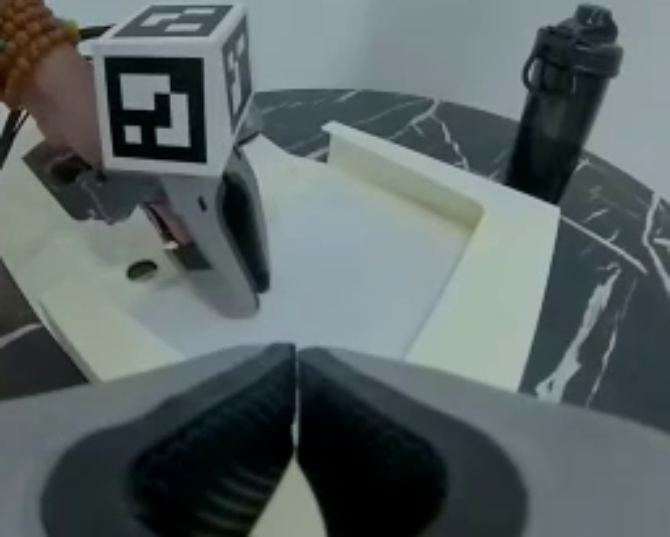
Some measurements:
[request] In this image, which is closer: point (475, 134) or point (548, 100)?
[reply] Point (548, 100)
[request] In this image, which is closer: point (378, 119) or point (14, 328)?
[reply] Point (14, 328)
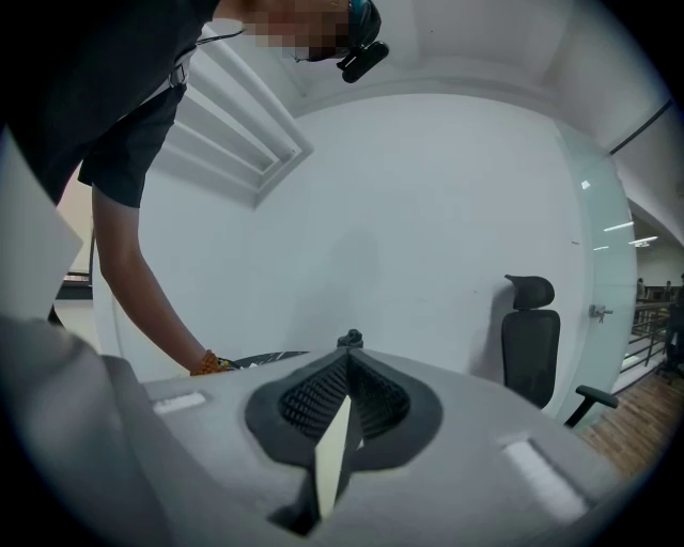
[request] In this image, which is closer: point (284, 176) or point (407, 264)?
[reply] Point (407, 264)
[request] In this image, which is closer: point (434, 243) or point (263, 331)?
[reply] Point (434, 243)
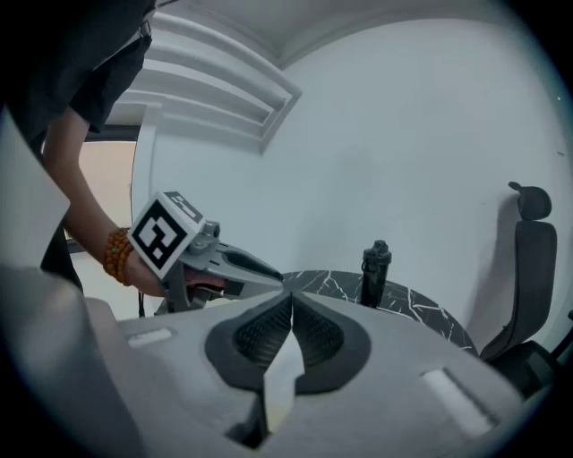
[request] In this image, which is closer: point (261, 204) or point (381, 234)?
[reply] Point (381, 234)
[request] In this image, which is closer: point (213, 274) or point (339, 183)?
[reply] Point (213, 274)
